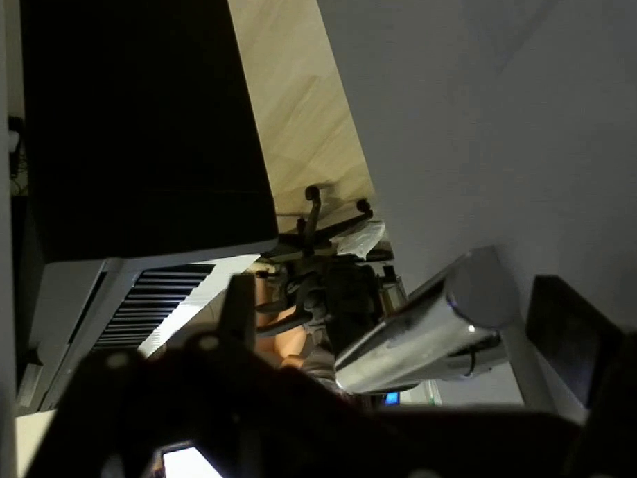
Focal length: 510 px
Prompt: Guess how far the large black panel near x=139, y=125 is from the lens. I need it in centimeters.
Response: About 58.7cm.

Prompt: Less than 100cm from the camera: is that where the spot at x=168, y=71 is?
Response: Yes.

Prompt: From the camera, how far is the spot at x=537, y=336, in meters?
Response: About 0.159m.

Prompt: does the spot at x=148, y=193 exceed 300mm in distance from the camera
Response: Yes.

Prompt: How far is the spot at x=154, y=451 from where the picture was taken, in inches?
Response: About 4.5in.

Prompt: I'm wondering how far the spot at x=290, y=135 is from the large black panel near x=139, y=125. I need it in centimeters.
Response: About 125.5cm.

